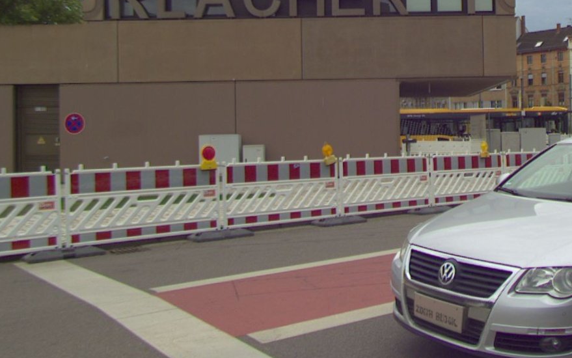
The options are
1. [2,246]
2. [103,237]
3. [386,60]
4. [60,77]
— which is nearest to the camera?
[2,246]

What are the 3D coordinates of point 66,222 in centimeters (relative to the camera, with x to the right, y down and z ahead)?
(-339, 62, 1091)

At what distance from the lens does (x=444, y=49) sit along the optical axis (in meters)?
18.5

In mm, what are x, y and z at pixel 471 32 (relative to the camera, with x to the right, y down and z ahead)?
(5481, -4168, 18318)

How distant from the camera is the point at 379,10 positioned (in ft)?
61.2

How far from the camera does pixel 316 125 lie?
1913cm

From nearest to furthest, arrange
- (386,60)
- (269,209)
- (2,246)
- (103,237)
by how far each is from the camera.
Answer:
(2,246) → (103,237) → (269,209) → (386,60)

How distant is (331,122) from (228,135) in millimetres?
2991

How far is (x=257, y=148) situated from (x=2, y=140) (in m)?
7.52

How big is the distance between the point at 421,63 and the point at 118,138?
30.1ft

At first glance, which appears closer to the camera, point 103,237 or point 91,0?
point 103,237

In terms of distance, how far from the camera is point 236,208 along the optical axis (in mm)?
12260

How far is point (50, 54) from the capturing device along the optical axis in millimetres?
19962

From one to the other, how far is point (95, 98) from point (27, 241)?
12.0m

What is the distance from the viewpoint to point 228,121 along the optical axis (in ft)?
63.8

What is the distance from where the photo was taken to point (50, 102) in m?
20.4

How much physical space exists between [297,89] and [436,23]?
4561mm

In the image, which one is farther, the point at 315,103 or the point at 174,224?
the point at 315,103

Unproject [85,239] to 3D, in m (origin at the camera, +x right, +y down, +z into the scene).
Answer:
(-2.53, 0.72, 8.88)

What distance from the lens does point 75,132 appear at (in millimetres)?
19978

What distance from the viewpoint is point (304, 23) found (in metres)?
18.9

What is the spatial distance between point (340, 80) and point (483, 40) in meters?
4.42

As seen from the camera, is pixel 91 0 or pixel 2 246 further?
pixel 91 0
